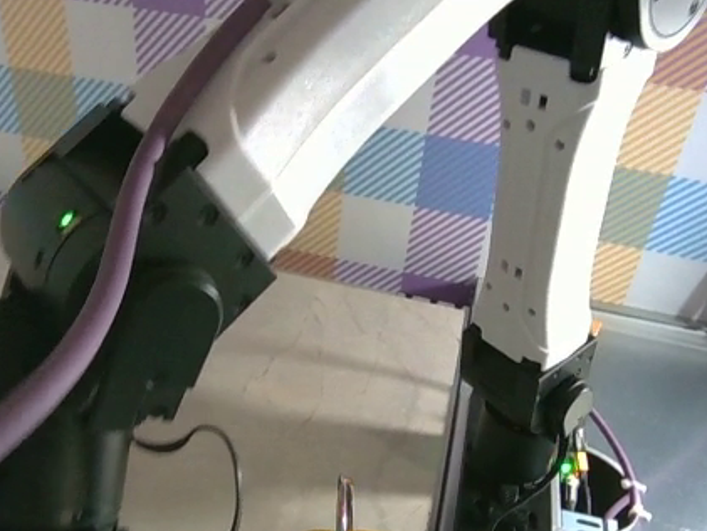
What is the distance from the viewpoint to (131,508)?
1.511 feet

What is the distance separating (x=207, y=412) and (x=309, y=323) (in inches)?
6.68

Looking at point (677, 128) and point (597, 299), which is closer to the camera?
point (677, 128)

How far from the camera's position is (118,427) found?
0.654ft

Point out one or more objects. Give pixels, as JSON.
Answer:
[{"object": "keyring", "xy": [343, 516]}]

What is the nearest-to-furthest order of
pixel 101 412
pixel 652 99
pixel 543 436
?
pixel 101 412
pixel 543 436
pixel 652 99

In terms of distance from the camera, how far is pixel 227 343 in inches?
25.38

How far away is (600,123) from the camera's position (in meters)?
0.325

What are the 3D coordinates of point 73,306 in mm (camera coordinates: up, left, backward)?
(-12, 84, -195)

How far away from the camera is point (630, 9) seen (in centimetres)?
27.6

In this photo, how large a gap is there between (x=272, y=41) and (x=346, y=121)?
0.035 m

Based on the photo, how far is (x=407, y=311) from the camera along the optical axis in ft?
2.400

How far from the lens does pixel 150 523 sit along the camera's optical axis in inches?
17.74

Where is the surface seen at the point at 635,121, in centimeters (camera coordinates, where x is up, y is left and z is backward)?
(14.6, -28.8, -69.3)

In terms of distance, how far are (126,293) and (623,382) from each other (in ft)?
1.937

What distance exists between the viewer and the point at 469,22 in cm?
24.0

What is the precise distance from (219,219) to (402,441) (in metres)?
0.398

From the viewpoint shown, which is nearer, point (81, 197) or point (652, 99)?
point (81, 197)
